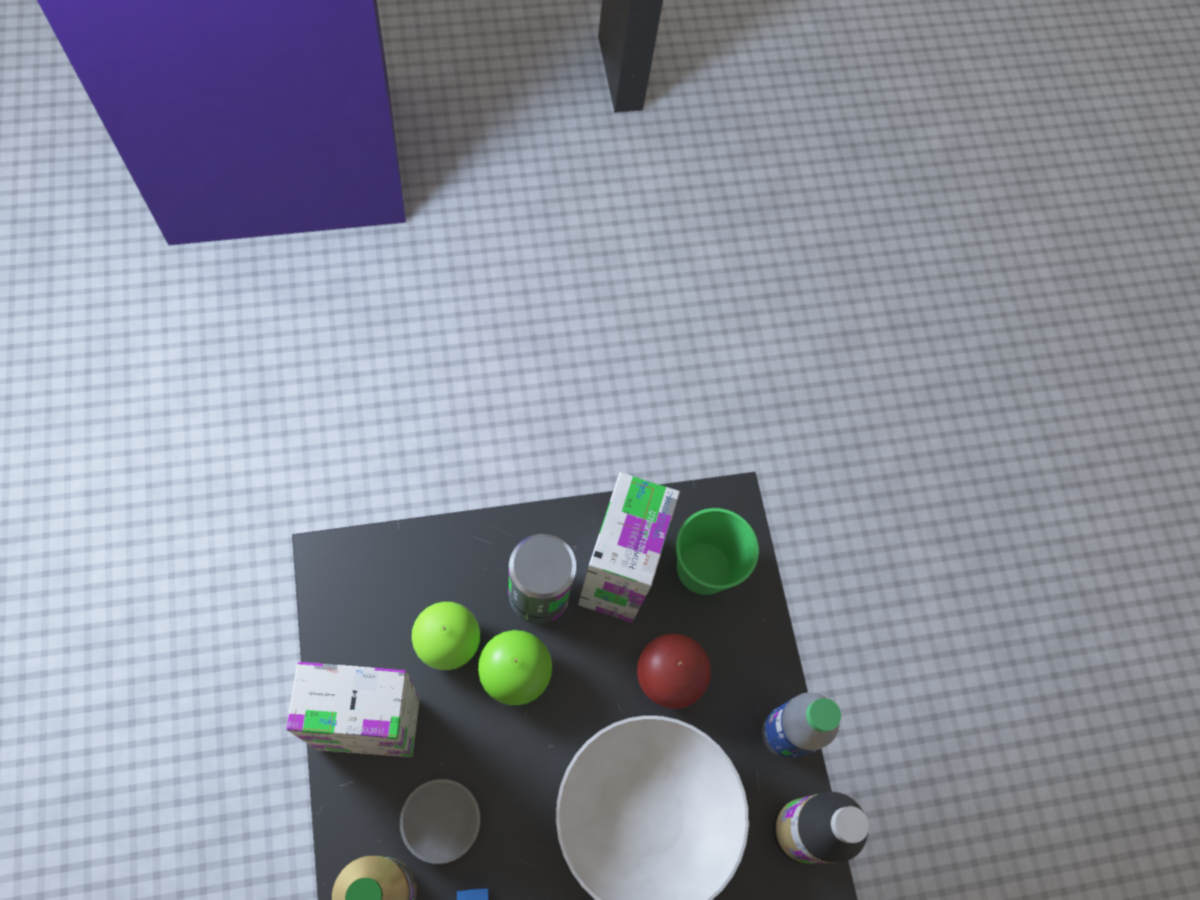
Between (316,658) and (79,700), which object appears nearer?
(316,658)

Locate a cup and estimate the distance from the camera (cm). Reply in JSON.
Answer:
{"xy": [715, 551], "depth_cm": 118.1}

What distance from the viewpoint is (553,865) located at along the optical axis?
3.444ft

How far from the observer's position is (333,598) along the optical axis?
3.706 feet

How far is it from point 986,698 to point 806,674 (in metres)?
0.326

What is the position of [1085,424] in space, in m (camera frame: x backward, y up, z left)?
(-2.102, 0.051, -0.967)

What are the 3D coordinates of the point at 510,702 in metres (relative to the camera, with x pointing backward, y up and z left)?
(-1.064, -0.255, 0.090)

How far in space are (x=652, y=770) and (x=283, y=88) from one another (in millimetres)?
1262

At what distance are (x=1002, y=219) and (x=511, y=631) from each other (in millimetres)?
1671

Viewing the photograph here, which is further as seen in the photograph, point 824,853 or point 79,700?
point 79,700

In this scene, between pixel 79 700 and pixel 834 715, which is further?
pixel 79 700

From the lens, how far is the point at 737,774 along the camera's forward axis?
1.048 m

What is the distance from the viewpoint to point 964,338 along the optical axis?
2.152m

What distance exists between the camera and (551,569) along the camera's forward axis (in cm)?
103.6

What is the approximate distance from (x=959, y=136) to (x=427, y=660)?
184.4cm

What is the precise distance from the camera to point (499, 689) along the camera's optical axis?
1053 mm

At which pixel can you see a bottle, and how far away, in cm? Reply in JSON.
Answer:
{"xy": [801, 725], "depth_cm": 100.3}

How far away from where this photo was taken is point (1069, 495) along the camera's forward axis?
6.698 feet

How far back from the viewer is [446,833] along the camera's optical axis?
1049 mm
